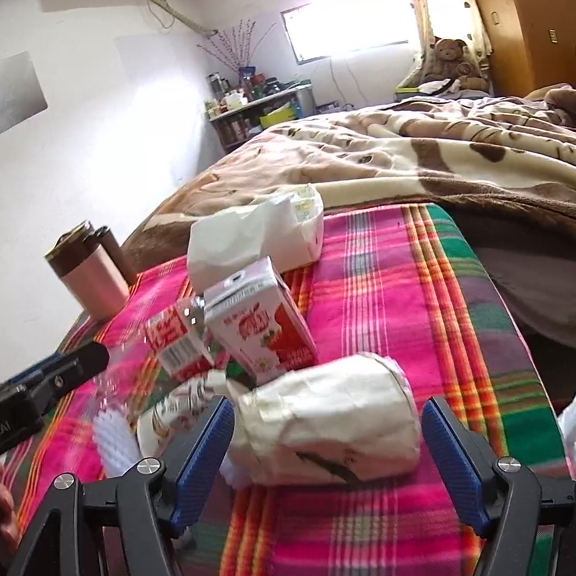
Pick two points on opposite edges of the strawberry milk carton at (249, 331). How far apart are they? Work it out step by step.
True size ≈ 5.2 cm
Edges: (223, 346), (296, 306)
Apparent size = √((296 − 223)² + (346 − 306)²) = 83 px
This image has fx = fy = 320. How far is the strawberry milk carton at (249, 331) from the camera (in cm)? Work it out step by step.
Distance = focal length × true size / apparent size = 320 × 5.2 / 83 = 20.0 cm
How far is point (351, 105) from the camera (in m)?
2.08
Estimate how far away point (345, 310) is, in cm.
25.3
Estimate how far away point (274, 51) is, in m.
1.81
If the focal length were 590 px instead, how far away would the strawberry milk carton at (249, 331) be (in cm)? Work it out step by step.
Distance = focal length × true size / apparent size = 590 × 5.2 / 83 = 37.0 cm
